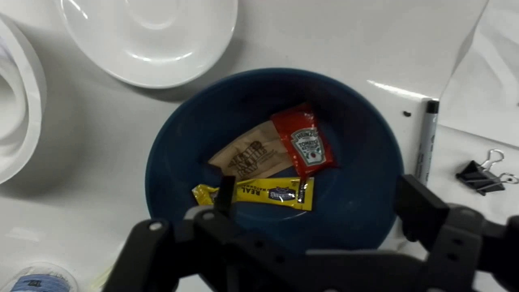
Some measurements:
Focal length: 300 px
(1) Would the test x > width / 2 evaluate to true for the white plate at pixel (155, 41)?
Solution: no
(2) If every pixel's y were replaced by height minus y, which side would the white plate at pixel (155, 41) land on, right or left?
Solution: left
